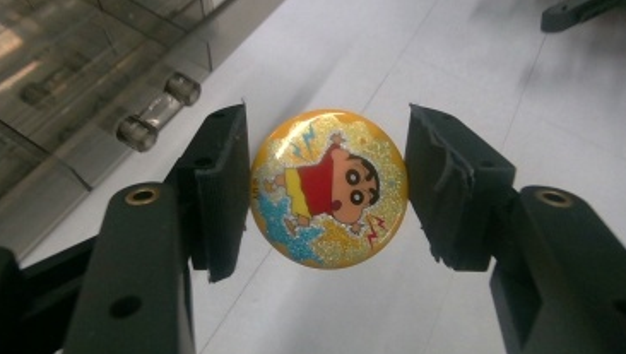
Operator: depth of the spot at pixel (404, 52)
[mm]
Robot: 286
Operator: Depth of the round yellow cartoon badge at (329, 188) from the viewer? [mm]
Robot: 90
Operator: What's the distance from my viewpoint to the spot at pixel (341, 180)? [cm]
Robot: 9
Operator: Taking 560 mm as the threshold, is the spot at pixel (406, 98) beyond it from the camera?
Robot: no
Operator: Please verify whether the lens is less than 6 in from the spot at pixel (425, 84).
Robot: no
